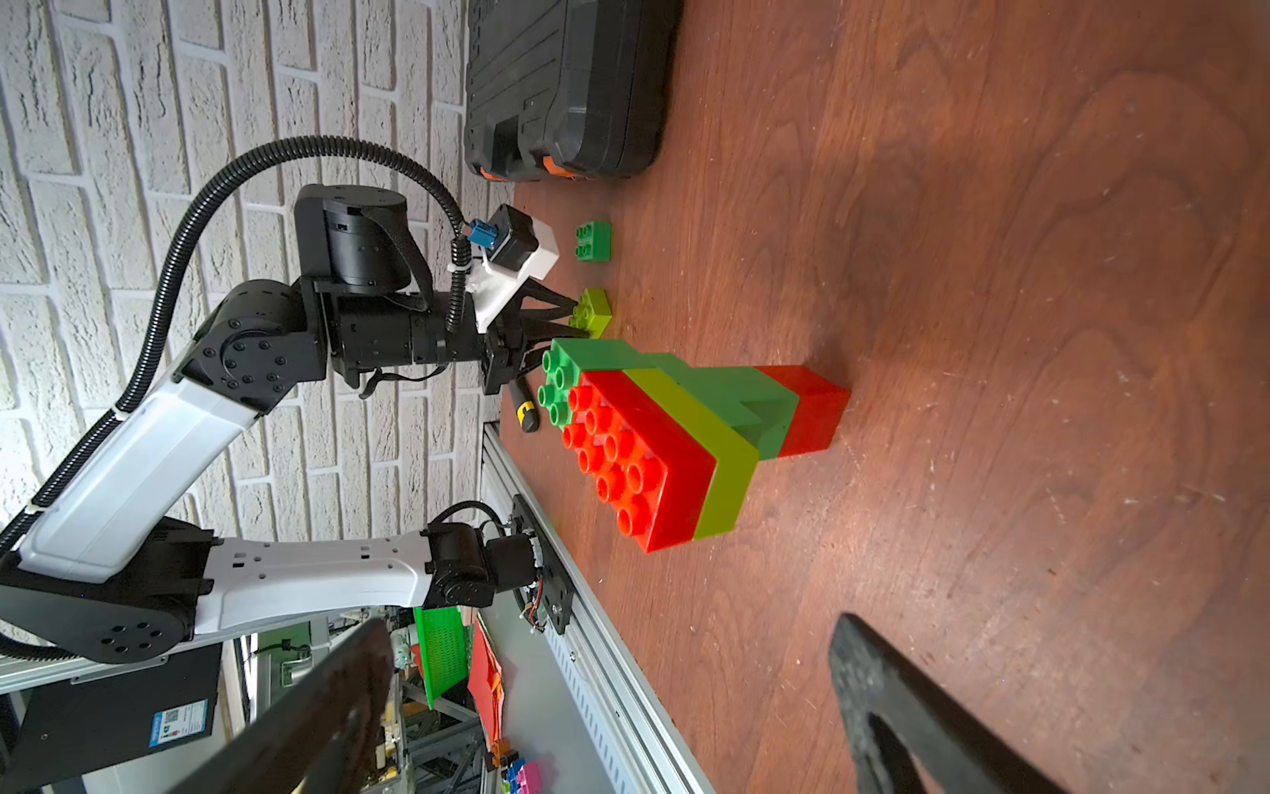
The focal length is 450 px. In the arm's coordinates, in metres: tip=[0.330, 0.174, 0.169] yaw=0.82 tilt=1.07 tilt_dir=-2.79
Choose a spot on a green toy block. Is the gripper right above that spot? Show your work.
Green toy block: pixel (734, 453)
Where the gripper would land: (959, 514)
Error right in the image ≈ -0.022 m
Error up in the image ≈ 0.030 m
Image right, in the arm's axes = (cos(yaw), sin(yaw)) = (cos(0.82), sin(0.82)) = (0.682, 0.731)
Image up, in the arm's axes = (-sin(yaw), cos(yaw)) = (-0.731, 0.682)
Move = error right × image right + error up × image up = -0.022 × (0.682, 0.731) + 0.030 × (-0.731, 0.682) = (-0.037, 0.004) m
New position = tip + move = (0.330, 0.174) + (-0.037, 0.004) = (0.293, 0.178) m
Length of the move = √((-0.037)² + 0.004²) = 0.037 m
Lined up (within 0.02 m)? 0.037 ≥ 0.02, so no
